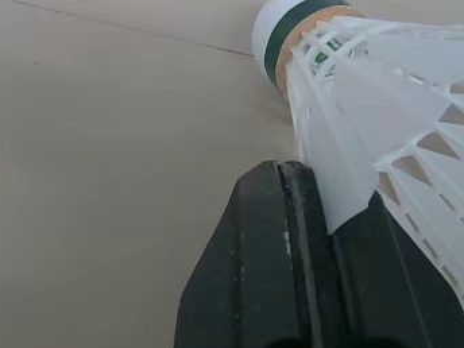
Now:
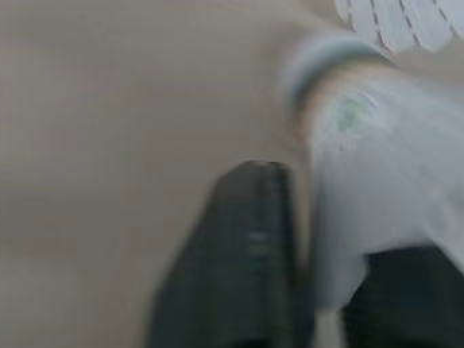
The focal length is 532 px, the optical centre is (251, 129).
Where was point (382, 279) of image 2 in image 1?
on the gripper
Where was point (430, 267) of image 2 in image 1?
on the gripper
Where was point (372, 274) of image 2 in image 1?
on the gripper
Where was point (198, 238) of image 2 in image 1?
on the gripper
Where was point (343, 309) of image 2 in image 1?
on the gripper
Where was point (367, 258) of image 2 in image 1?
on the gripper
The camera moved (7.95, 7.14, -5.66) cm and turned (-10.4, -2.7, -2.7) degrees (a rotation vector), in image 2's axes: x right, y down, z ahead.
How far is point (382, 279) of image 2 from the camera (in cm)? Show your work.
Match in image 1: it moves with the camera, so can't triangulate
Depth ~ 6.7 cm
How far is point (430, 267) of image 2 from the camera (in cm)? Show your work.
Match in image 1: it moves with the camera, so can't triangulate
Depth ~ 6.8 cm
